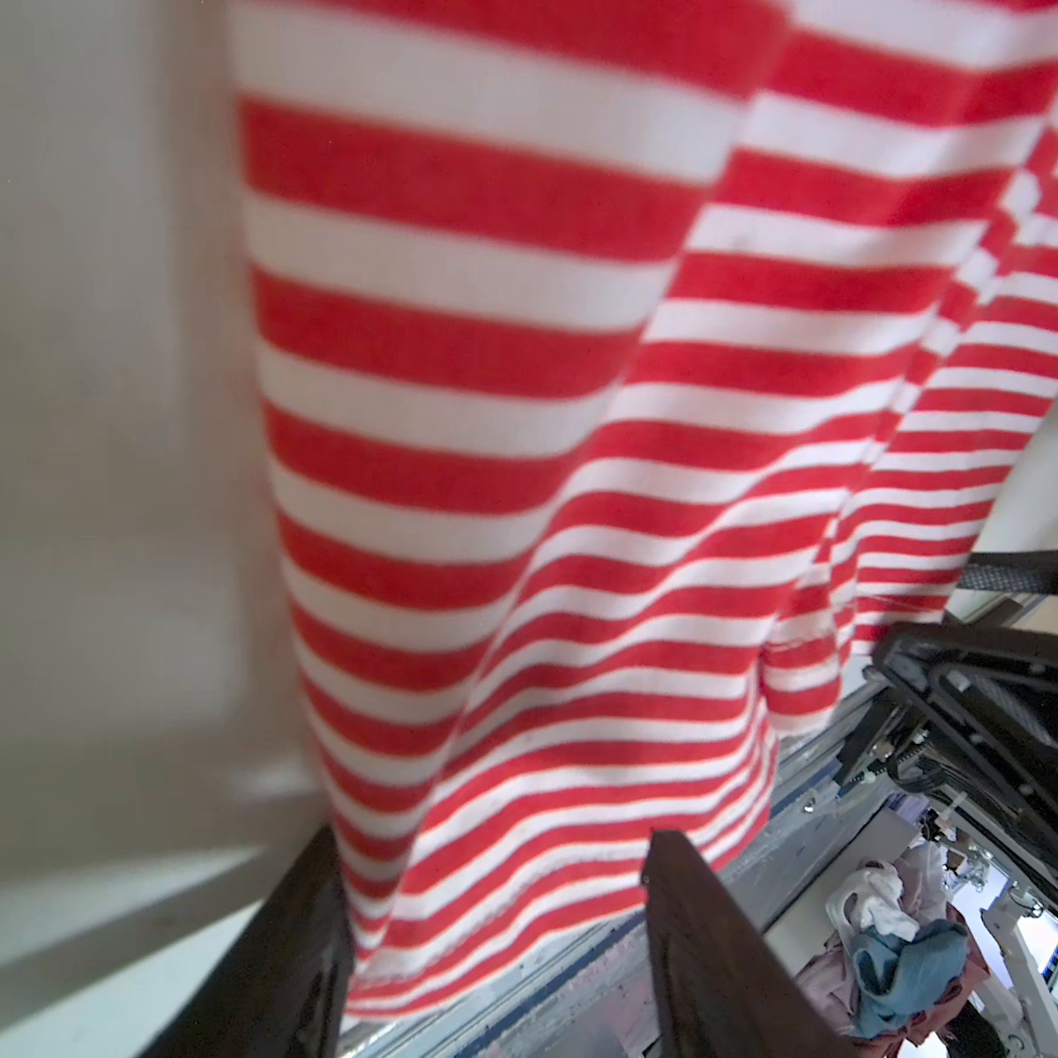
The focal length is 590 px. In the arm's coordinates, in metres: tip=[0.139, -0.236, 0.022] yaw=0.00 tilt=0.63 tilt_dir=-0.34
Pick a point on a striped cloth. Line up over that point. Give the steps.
Striped cloth: pixel (763, 376)
Spot straight below the gripper: (462, 816)
Gap right in the picture ≈ 0.041 m
Gap up in the picture ≈ 0.067 m
Picture right, in the arm's axes = (cos(yaw), sin(yaw)) = (cos(0.00), sin(0.00)) = (1.000, 0.000)
Picture up, in the arm's axes = (-sin(yaw), cos(yaw)) = (0.000, 1.000)
Move = gap right × picture right + gap up × picture up = 0.041 × (1.000, 0.000) + 0.067 × (0.000, 1.000) = (0.041, 0.067) m
Goal = tip + move = (0.139, -0.236) + (0.041, 0.067) = (0.180, -0.169) m
Distance to move = √(0.041² + 0.067²) = 0.079 m
Lined up before moving (within 0.02 m)? 0.079 ≥ 0.02, so no
